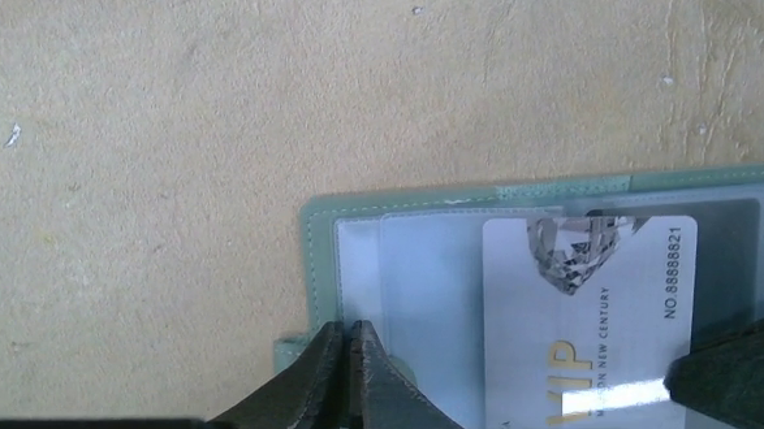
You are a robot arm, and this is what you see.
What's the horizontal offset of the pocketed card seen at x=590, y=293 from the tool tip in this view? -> Just about 6.9 cm right.
